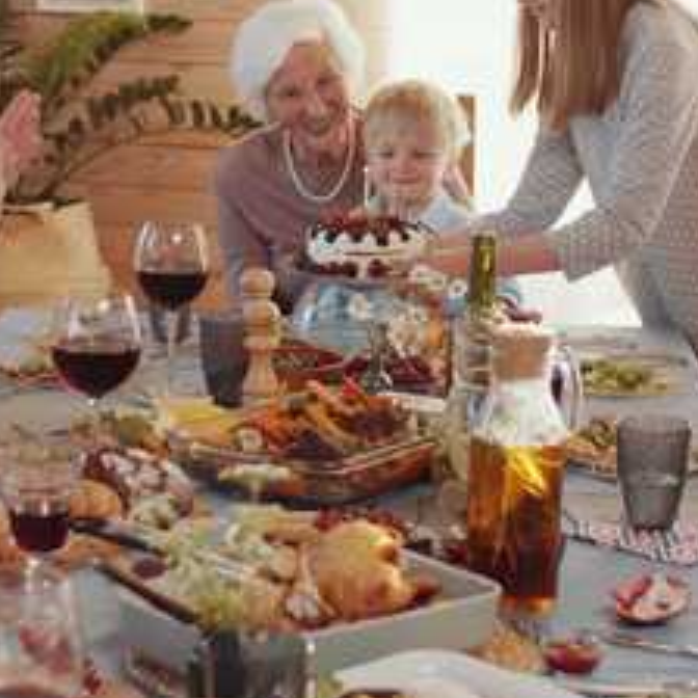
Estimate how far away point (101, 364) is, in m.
2.145
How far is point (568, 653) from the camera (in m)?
1.558
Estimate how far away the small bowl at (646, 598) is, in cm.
168.9
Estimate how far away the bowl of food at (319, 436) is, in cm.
202.5
